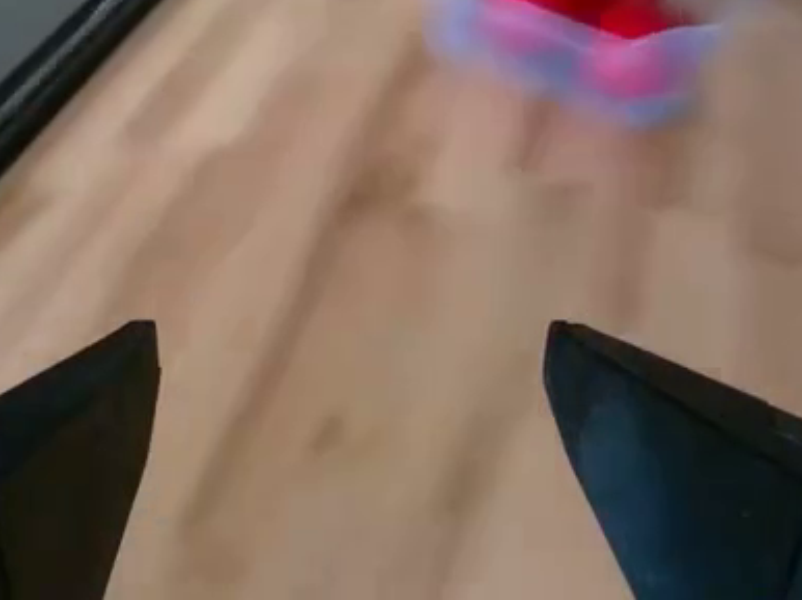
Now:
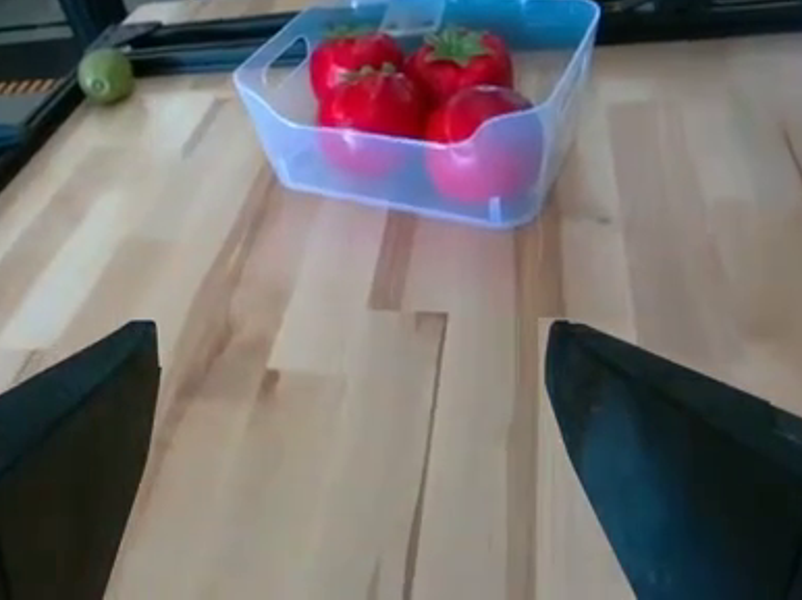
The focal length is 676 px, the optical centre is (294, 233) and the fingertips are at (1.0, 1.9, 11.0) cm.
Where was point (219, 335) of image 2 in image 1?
[375, 166]
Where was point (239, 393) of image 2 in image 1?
[392, 218]
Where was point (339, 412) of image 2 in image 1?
[475, 251]
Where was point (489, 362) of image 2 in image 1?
[611, 234]
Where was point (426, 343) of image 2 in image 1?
[558, 209]
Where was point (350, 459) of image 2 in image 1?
[482, 287]
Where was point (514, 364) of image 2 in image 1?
[628, 244]
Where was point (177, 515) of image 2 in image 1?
[342, 302]
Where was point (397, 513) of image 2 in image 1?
[523, 346]
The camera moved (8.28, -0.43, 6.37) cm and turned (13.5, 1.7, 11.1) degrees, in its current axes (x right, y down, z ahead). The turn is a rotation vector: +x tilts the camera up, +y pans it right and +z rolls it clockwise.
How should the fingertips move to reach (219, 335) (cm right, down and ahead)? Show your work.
In image 1: (375, 166)
Lens distortion: small
With the camera's turn undone = (375, 166) rotated by (-13.5, -1.7, -11.1) degrees = (356, 313)
Disparity in x = 356 - 219 = 137 px
Pixels from centre = 356 - 294 = 62 px
Depth = (focal length * move right - pixels from centre * move ahead) / disparity = (676 * 8.28 - 62 * 6.37) / 137 = (5597.28 - 394.94) / 137 = 5202.34 / 137 = 38.0 cm
Right of the camera = (x - centre x) * depth / focal length = (219 - 294) * 38.0 / 676 = -4.2 cm
Down from the camera = (y - centre y) * depth / focal length = (335 - 233) * 38.0 / 676 = 5.7 cm
From the fingertips = (right, down, depth) - fingertips = (-4.2, 5.7, 38.0) - (1.0, 1.9, 11.0) = (-5.2, 3.8, 27.0) cm
Between the fingers? no
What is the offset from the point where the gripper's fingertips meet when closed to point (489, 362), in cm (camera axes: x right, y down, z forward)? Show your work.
In image 1: (611, 234)
Lens distortion: small
With the camera's turn undone = (611, 234) rotated by (-13.5, -1.7, -11.1) degrees = (602, 334)
Disparity in x = 602 - 489 = 113 px
Pixels from centre = 602 - 294 = 308 px
Depth = (focal length * move right - pixels from centre * move ahead) / disparity = (676 * 8.28 - 308 * 6.37) / 113 = (5597.28 - 1961.96) / 113 = 3635.32 / 113 = 32.2 cm
Right of the camera = (x - centre x) * depth / focal length = (489 - 294) * 32.2 / 676 = 9.3 cm
Down from the camera = (y - centre y) * depth / focal length = (362 - 233) * 32.2 / 676 = 6.1 cm
From the fingertips = (right, down, depth) - fingertips = (9.3, 6.1, 32.2) - (1.0, 1.9, 11.0) = (8.3, 4.2, 21.2) cm
Between the fingers? no
